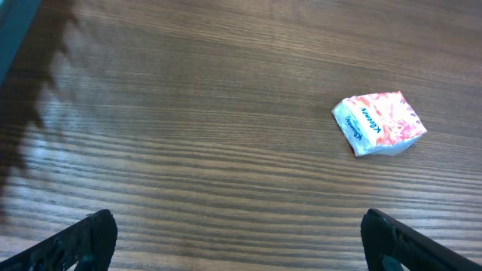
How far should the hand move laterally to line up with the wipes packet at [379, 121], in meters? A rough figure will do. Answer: right by 0.13
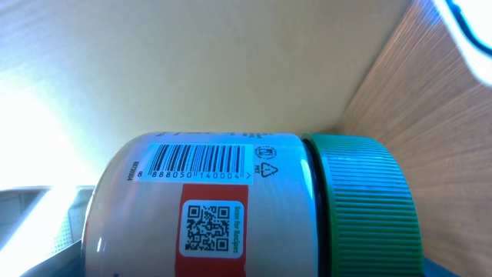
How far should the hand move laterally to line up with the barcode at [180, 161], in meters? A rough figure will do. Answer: left by 0.02
